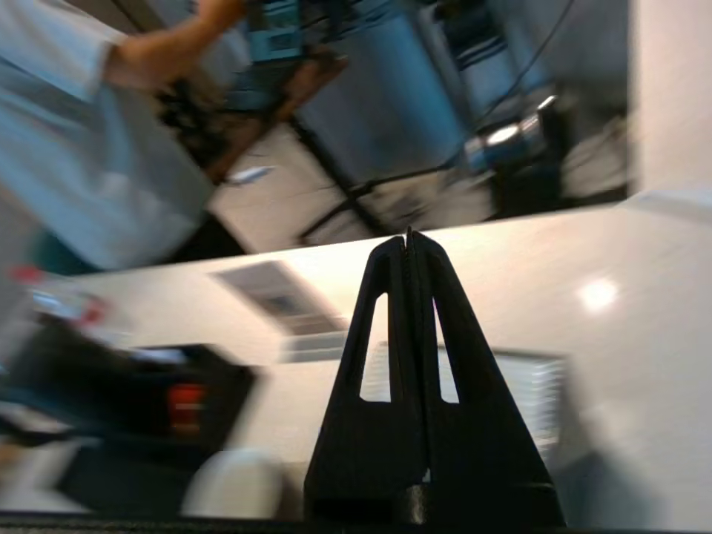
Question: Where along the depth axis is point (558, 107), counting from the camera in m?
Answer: approximately 1.48 meters

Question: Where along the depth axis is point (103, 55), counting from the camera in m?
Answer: approximately 0.88 meters

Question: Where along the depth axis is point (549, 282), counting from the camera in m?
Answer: approximately 0.49 meters

